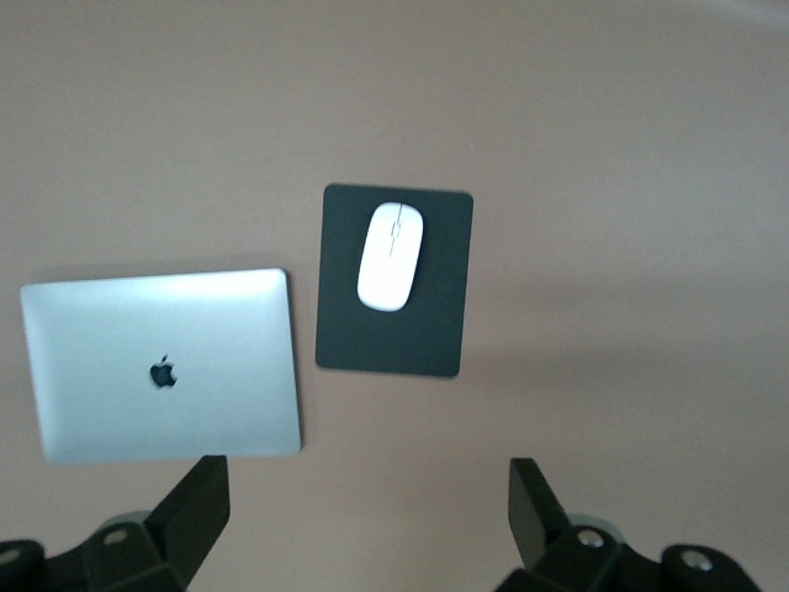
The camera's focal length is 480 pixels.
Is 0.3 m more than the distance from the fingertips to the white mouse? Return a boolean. False
